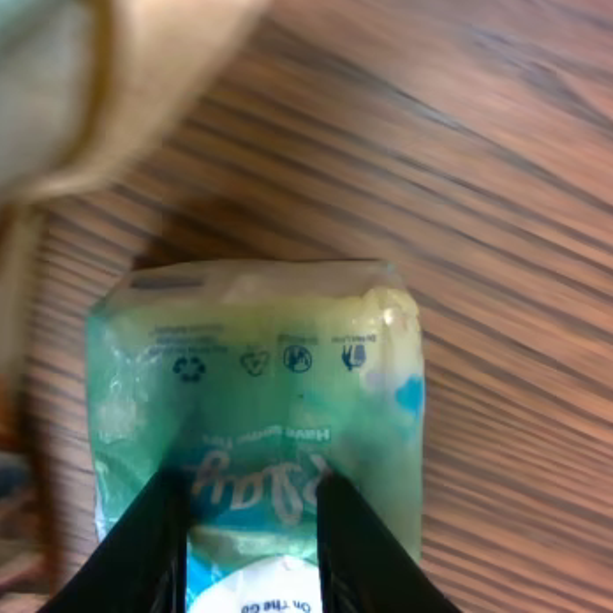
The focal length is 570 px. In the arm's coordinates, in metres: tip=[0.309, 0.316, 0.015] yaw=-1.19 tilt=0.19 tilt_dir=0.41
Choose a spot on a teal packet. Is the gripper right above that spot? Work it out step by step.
Teal packet: at (258, 356)
Spot straight below the gripper: (268, 502)
Error right in the picture: about -0.002 m
Error up in the picture: about 0.025 m
Picture right, in the arm's axes = (cos(yaw), sin(yaw)) = (cos(-1.19), sin(-1.19)) = (0.372, -0.928)
Picture up, in the arm's axes = (-sin(yaw), cos(yaw)) = (0.928, 0.372)
Move = error right * picture right + error up * picture up = -0.002 * (0.372, -0.928) + 0.025 * (0.928, 0.372) = (0.022, 0.011) m
New position = tip + move = (0.309, 0.316) + (0.022, 0.011) = (0.331, 0.327) m
Distance to move = sqrt(0.022^2 + 0.011^2) = 0.025 m
Lined up (within 0.02 m)? 0.025 >= 0.02, so no
